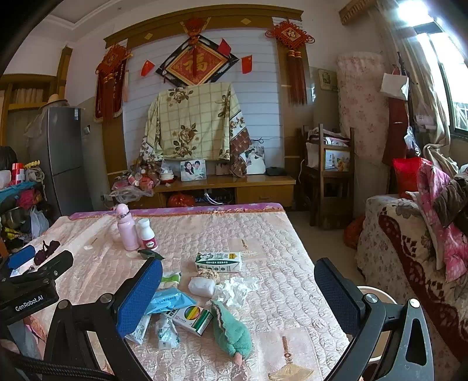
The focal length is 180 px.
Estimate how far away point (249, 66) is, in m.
1.386
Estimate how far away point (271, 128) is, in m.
1.716
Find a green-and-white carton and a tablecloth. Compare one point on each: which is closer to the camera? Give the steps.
Green-and-white carton: pixel (218, 261), depth: about 45.7 cm
Tablecloth: pixel (292, 293), depth: about 37.8 cm
Comparison: 37.8 < 45.7
Answer: tablecloth
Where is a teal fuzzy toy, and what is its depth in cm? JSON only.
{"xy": [231, 331], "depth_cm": 24.4}
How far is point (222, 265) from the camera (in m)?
0.454
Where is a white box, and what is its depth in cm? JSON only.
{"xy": [192, 319], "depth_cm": 28.3}
